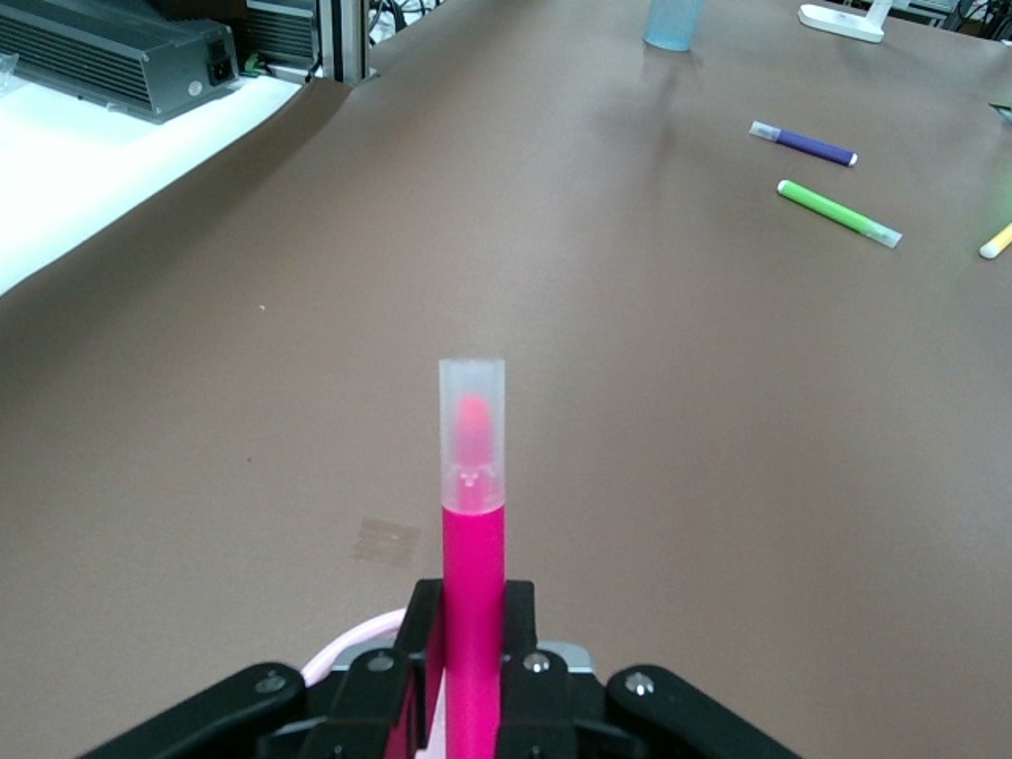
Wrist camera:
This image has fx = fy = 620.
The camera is 0.27m above the table.
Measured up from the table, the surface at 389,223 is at 0.00m.
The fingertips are 0.11m off the table.
